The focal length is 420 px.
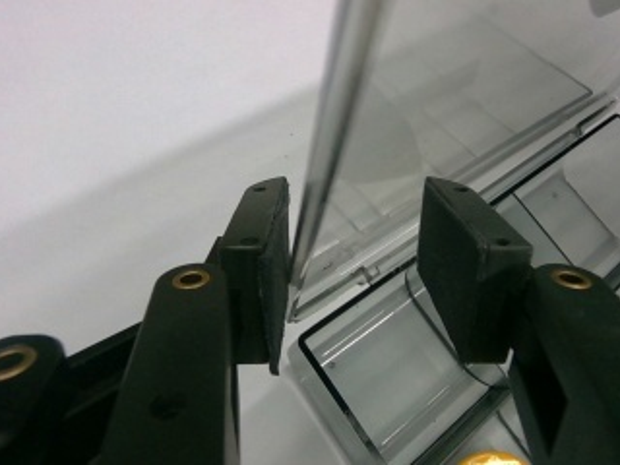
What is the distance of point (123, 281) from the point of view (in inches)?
6.57

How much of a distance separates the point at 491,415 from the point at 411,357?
0.04 meters

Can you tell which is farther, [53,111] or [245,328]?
[53,111]

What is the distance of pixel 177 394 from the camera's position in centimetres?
5.5

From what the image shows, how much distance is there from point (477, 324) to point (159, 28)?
208 millimetres

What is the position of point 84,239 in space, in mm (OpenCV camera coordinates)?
(-90, 3, 170)

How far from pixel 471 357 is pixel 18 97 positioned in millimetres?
207

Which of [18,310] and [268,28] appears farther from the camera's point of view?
[268,28]

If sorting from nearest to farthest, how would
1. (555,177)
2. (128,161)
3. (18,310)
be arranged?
(18,310) → (128,161) → (555,177)

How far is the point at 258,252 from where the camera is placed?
0.264 ft

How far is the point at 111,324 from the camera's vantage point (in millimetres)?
161

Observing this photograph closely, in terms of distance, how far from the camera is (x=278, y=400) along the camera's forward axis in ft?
0.53

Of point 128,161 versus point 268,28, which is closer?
point 128,161

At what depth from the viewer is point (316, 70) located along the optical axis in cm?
22.2

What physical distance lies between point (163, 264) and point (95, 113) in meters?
0.08

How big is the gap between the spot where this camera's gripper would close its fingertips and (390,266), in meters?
0.03

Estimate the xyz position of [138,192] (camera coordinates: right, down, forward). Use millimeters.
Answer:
(-72, -17, 181)

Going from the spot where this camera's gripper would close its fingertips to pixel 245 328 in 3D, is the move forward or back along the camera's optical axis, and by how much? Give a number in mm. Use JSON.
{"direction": "back", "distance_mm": 26}

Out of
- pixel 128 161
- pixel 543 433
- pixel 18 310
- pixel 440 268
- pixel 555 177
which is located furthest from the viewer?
pixel 555 177

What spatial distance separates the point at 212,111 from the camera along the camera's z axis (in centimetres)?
20.2

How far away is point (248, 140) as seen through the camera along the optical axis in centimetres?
19.9

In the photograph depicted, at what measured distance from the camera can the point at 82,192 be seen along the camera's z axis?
0.18 meters

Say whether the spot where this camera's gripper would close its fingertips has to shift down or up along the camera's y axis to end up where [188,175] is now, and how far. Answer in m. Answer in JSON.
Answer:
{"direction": "up", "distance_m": 0.027}

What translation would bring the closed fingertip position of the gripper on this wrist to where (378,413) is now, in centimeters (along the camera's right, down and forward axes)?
(1.3, 6.9, 5.2)

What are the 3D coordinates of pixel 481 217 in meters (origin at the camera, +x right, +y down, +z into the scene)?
(0.037, -0.003, 0.089)

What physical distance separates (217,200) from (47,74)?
0.10 m

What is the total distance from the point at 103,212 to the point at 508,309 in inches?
6.18
